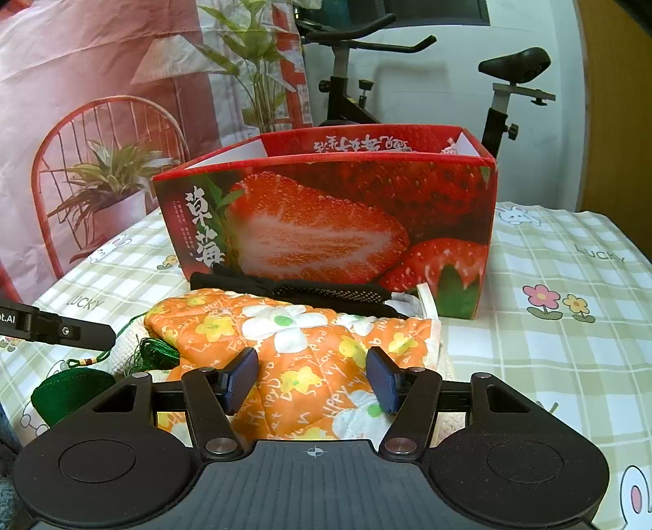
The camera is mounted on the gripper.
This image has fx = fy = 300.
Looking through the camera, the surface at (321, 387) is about 127 mm away.
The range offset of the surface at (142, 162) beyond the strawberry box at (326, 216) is 384 mm.
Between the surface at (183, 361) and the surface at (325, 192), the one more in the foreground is the surface at (183, 361).
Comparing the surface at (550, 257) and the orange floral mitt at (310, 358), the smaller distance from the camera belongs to the orange floral mitt at (310, 358).
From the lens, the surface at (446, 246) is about 198 mm away.
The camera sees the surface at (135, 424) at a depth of 58 mm.
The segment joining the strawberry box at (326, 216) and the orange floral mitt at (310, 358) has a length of 116 mm.
